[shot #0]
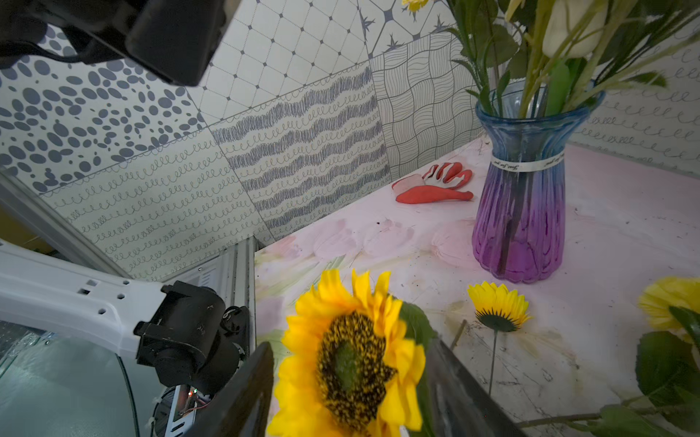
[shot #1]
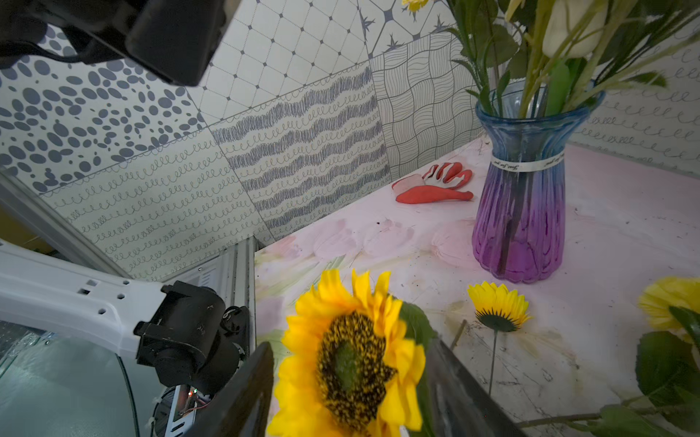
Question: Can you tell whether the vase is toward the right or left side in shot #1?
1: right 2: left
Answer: 1

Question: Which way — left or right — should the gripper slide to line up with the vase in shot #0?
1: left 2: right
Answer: 2

